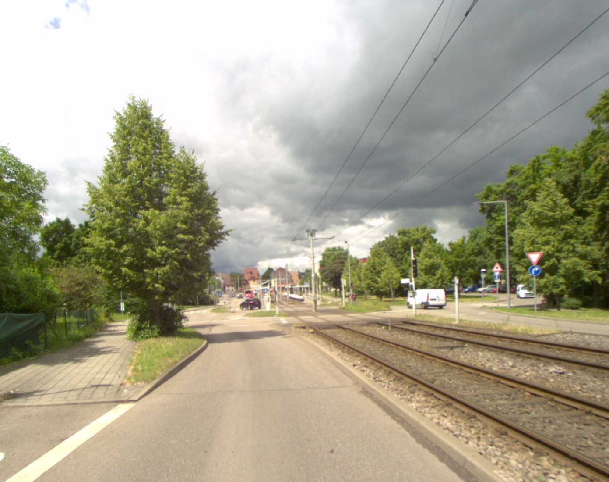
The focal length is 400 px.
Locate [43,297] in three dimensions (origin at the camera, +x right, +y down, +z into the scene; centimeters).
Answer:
(-867, 180, 1223)

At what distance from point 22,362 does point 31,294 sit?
263 centimetres

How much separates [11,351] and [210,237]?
834 centimetres

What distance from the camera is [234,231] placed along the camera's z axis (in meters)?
17.4

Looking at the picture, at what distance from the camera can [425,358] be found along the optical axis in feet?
34.2

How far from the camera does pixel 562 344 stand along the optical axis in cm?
1207

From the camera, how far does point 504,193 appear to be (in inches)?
1510

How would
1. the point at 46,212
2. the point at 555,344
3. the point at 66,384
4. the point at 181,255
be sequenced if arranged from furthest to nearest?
the point at 46,212, the point at 181,255, the point at 555,344, the point at 66,384

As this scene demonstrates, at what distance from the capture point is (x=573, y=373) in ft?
27.0

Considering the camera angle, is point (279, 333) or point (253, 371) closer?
point (253, 371)

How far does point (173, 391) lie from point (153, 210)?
32.1 ft

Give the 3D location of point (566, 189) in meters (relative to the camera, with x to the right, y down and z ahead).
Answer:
(19.27, -3.54, 33.08)

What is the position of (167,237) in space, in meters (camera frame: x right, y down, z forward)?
(-5.07, -0.13, 14.29)

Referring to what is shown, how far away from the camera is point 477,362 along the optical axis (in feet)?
32.2

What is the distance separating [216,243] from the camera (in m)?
17.2

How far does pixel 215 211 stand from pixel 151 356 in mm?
7510

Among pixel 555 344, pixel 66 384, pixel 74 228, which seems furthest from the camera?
pixel 74 228

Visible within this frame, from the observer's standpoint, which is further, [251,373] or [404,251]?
[404,251]

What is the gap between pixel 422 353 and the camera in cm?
1057

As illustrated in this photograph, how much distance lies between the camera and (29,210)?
654 inches

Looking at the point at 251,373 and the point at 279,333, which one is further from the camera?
the point at 279,333

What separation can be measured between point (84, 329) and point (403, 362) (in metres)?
14.6

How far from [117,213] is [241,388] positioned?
367 inches
